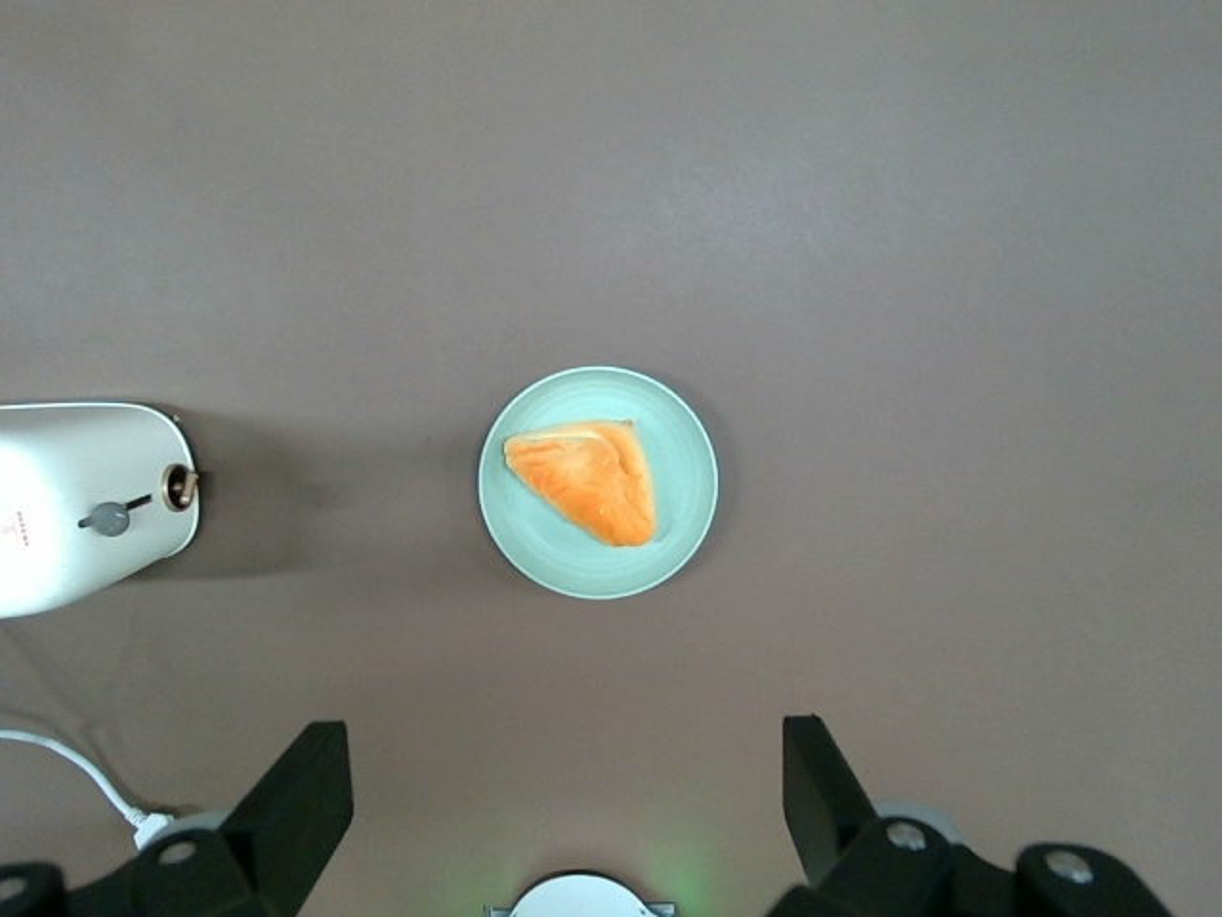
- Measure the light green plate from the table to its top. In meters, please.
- I'd say 0.016 m.
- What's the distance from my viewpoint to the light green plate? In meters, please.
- It's about 0.639 m away.
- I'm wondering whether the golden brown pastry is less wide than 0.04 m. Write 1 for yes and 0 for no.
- 0
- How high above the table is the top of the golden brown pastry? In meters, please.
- Its top is 0.044 m up.
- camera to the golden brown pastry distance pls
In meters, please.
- Depth: 0.595 m.
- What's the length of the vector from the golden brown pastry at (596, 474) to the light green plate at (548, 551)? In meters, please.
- They're about 0.091 m apart.
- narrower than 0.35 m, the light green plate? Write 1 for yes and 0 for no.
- 1
